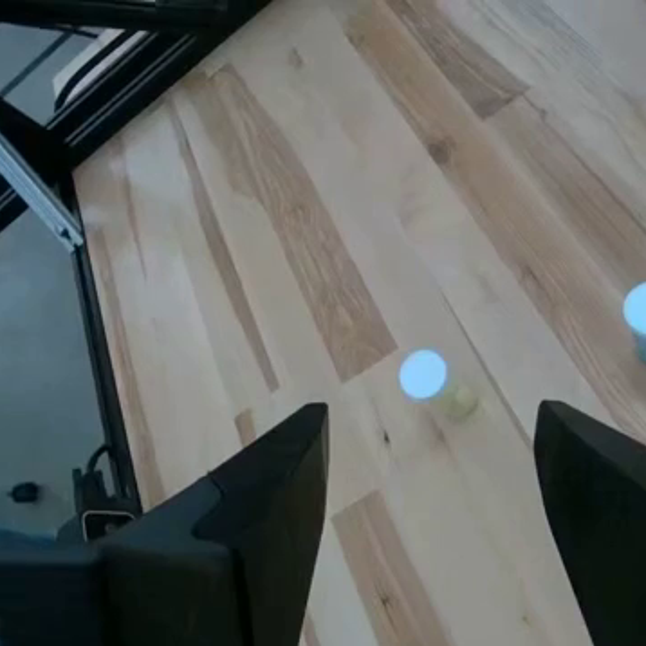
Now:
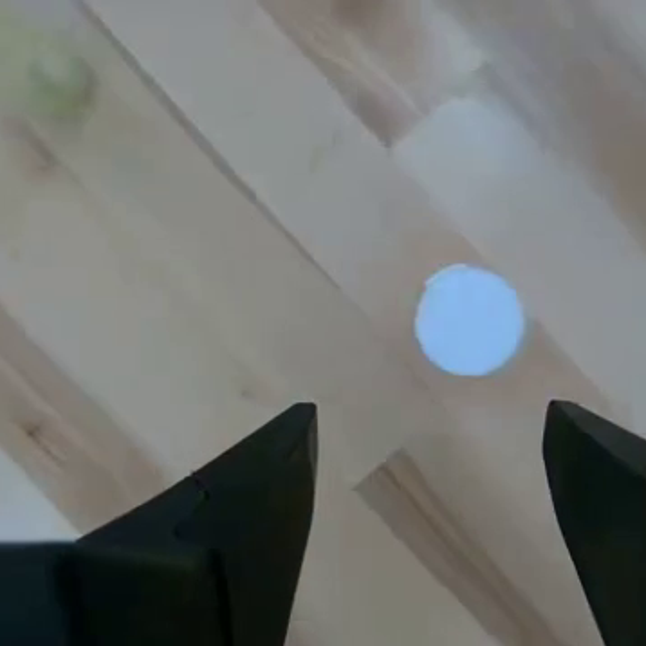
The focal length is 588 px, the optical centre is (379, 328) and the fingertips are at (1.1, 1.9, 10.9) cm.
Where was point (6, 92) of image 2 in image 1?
[431, 402]
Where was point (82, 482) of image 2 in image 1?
[403, 645]
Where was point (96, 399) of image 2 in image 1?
[428, 592]
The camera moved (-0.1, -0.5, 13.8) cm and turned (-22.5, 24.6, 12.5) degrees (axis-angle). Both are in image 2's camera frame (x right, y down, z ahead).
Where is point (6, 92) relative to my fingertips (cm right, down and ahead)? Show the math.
In image 1: (431, 402)
Lens distortion: small
Corrected for the turn = (431, 402) rotated by (22.5, -24.6, -12.5) degrees = (155, 178)
Shift in x = 155 - 6 = 149 px
Pixels from centre = 155 - 379 = -224 px
Depth = (focal length · move right - pixels from centre · move ahead) / shift = (588 · (-0.1) - (-224) · 13.8) / 149 = (-58.8 - (-3091.2)) / 149 = 3032.4 / 149 = 20.4 cm
Right of the camera ≈ -13.2 cm
Down from the camera ≈ -8.3 cm
Offset = (right, down, depth) - fingertips = (-13.2, -8.3, 20.4) - (1.1, 1.9, 10.9) = (-14.3, -10.2, 9.5) cm
Between the fingers? no
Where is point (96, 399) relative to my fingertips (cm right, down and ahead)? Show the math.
In image 1: (428, 592)
Lens distortion: small
Corrected for the turn = (428, 592) rotated by (22.5, -24.6, -12.5) degrees = (203, 361)
Shift in x = 203 - 96 = 107 px
Pixels from centre = 203 - 379 = -176 px
Depth = (focal length · move right - pixels from centre · move ahead) / shift = (588 · (-0.1) - (-176) · 13.8) / 107 = (-58.8 - (-2428.8)) / 107 = 2370 / 107 = 22.1 cm
Right of the camera = (x - centre x) · depth / focal length = (96 - 379) · 22.1 / 588 = -10.6 cm
Down from the camera = (y - centre y) · depth / focal length = (399 - 328) · 22.1 / 588 = 2.7 cm
Offset = (right, down, depth) - fingertips = (-10.6, 2.7, 22.1) - (1.1, 1.9, 10.9) = (-11.7, 0.8, 11.2) cm
Between the fingers? no
